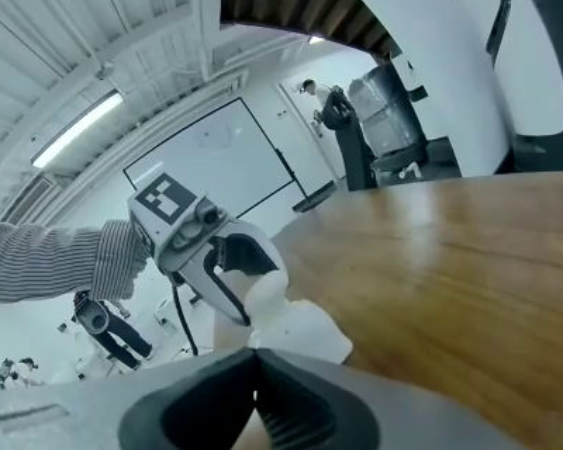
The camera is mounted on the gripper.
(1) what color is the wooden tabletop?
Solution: The tabletop is brown.
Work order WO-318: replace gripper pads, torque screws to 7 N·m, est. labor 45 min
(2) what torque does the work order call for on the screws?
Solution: 7 N·m
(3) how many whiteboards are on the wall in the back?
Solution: There's one whiteboard on the back wall.
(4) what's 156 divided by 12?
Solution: 13
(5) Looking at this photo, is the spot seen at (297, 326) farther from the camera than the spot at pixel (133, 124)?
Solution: no
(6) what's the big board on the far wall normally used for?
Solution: It's normally used for writing and drawing with dry-erase markers.
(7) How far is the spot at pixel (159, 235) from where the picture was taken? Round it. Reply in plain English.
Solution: The camera is 0.2 meters from the spot at pixel (159, 235).
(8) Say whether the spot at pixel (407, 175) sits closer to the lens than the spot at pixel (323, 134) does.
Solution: yes
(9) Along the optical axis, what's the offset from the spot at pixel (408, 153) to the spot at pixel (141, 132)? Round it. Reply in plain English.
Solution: The gap is 0.6 meters.
